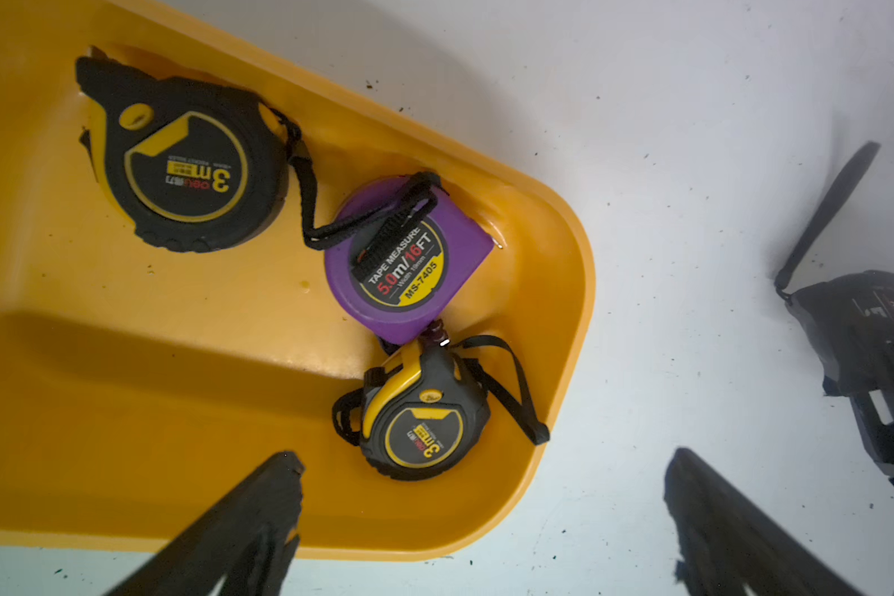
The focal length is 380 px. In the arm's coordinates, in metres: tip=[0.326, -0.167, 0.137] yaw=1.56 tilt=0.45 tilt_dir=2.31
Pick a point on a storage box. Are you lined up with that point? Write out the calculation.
Storage box: pixel (126, 359)
Going straight down, the gripper lands at: (420, 331)
Offset right in the picture ≈ -0.130 m
Offset up in the picture ≈ -0.007 m
Picture right, in the arm's axes = (cos(yaw), sin(yaw)) = (cos(1.56), sin(1.56)) = (0.011, 1.000)
Picture up, in the arm's axes = (-sin(yaw), cos(yaw)) = (-1.000, 0.011)
Move = offset right * picture right + offset up * picture up = -0.130 * (0.011, 1.000) + (-0.007) * (-1.000, 0.011) = (0.006, -0.130) m
Goal = tip + move = (0.326, -0.167) + (0.006, -0.130) = (0.332, -0.297) m
Length of the move = sqrt(0.006^2 + (-0.130)^2) = 0.130 m
Lined up (within 0.02 m)? 0.130 >= 0.02, so no
